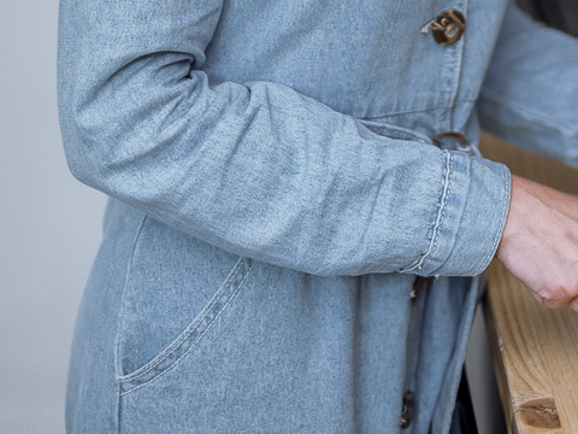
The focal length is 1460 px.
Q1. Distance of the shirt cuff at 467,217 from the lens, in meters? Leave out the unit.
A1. 1.013

